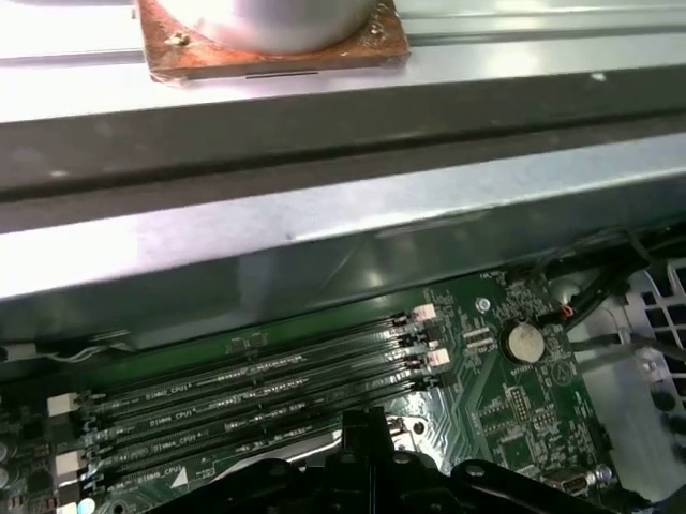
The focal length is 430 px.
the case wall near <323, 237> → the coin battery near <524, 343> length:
0.192 metres.
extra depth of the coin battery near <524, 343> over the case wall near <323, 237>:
0.162 metres.
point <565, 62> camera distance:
0.305 metres.
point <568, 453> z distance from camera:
0.208 metres.
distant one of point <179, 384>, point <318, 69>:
Point <318, 69>.
